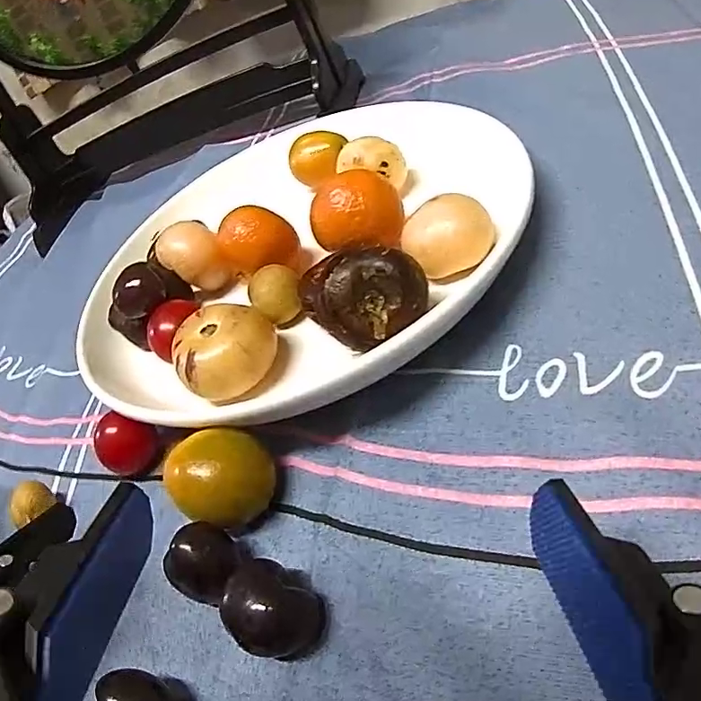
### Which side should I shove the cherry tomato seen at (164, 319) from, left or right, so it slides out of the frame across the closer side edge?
Right

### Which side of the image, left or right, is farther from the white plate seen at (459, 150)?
Left

